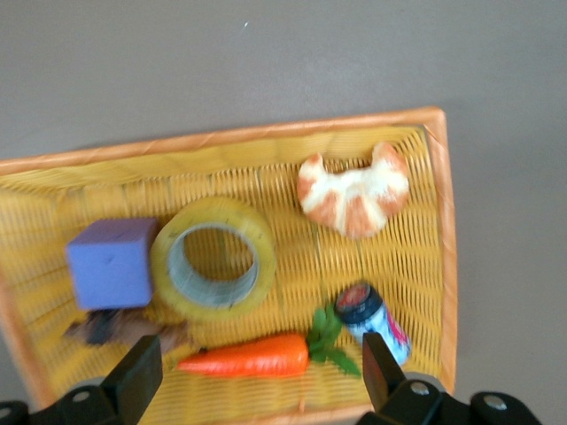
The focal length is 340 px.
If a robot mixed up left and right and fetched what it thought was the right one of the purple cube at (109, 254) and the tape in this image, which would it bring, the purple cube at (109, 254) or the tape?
the purple cube
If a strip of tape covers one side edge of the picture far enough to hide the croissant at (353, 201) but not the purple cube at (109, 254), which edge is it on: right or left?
right
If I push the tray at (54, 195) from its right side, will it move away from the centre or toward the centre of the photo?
away from the centre
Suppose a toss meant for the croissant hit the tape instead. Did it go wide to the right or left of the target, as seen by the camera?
left
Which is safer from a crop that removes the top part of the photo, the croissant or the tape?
the tape
